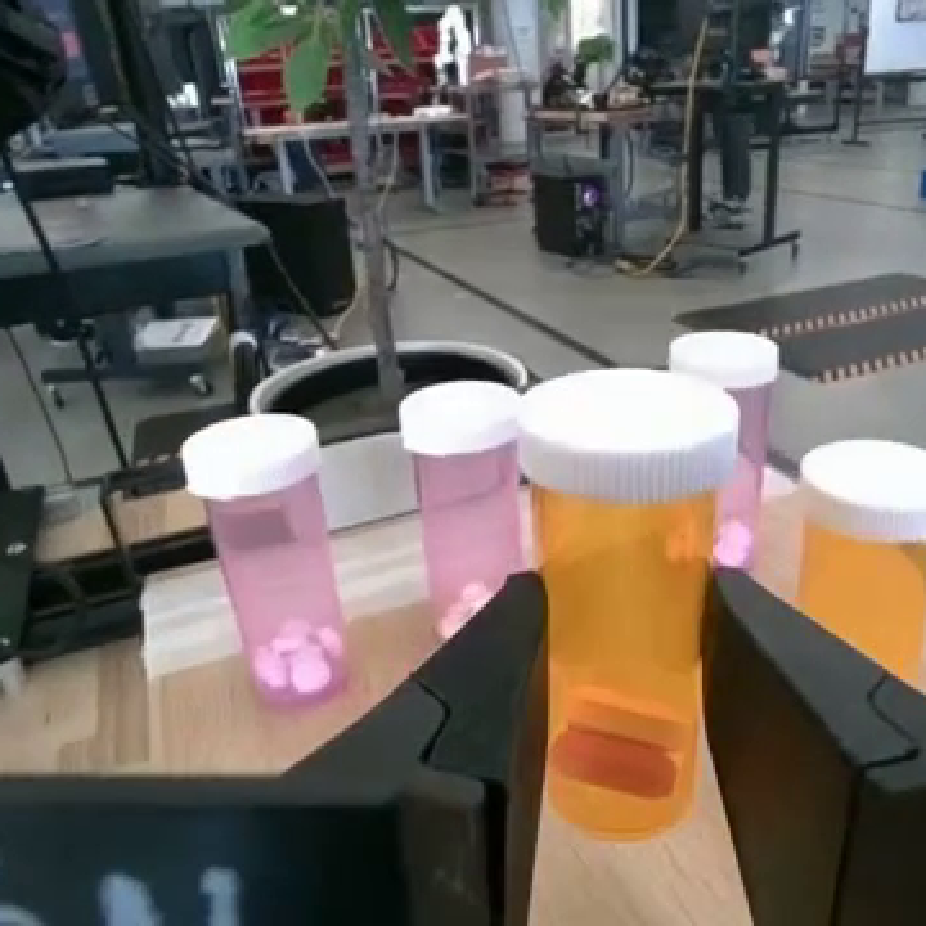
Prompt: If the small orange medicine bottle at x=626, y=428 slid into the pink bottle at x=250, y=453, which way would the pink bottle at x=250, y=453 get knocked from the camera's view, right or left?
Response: left

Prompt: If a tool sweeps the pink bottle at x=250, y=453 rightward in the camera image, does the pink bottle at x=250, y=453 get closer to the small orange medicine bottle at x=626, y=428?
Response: yes

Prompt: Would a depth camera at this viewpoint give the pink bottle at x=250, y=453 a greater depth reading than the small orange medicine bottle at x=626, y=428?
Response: yes

